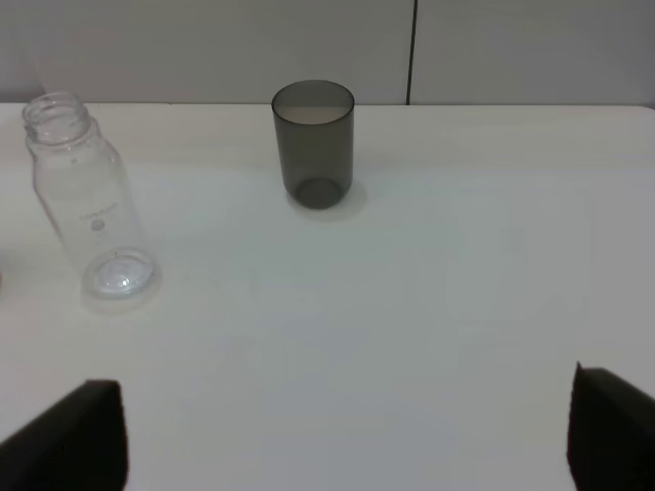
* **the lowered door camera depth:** Not in view
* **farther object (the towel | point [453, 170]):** Towel not found
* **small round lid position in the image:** Can't see any small round lid
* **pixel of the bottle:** [90, 210]
